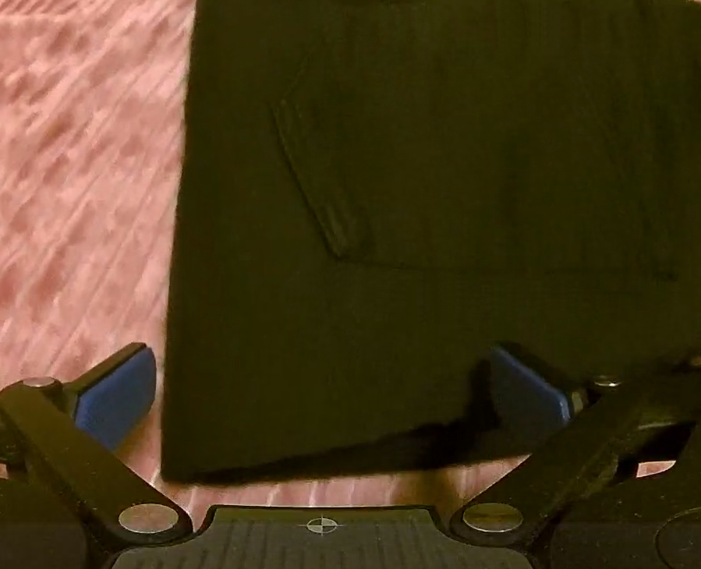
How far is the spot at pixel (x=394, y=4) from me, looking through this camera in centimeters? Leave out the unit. 23.6
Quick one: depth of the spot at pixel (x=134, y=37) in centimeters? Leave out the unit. 26.4
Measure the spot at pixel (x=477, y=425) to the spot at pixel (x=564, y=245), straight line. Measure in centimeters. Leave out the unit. 7.0
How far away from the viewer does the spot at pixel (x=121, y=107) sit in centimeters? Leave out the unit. 24.0
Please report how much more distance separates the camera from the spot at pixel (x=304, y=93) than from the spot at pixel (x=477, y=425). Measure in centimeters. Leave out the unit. 4.8
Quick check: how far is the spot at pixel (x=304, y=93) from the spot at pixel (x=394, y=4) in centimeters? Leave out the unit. 6.8
